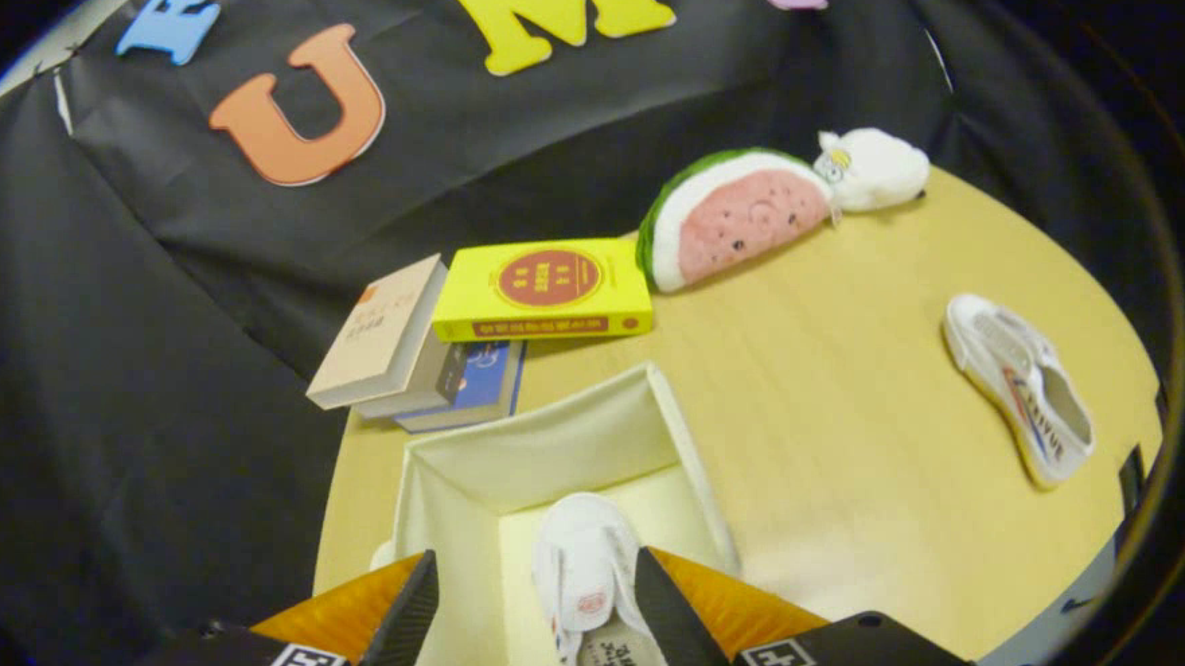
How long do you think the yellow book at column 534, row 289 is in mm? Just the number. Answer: 257
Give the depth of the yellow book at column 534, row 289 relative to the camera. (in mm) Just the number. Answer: 522
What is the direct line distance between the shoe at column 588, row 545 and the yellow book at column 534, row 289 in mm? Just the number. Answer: 341
